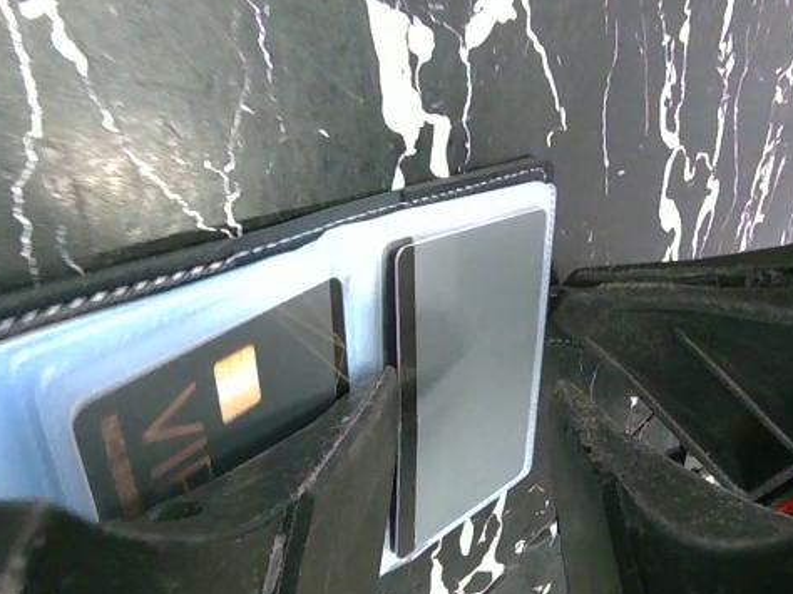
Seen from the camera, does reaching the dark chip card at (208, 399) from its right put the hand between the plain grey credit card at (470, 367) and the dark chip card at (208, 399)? Yes.
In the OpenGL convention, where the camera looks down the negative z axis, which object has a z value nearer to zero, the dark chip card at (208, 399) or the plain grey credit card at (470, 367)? The dark chip card.
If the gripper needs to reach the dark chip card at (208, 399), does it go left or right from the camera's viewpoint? Left.
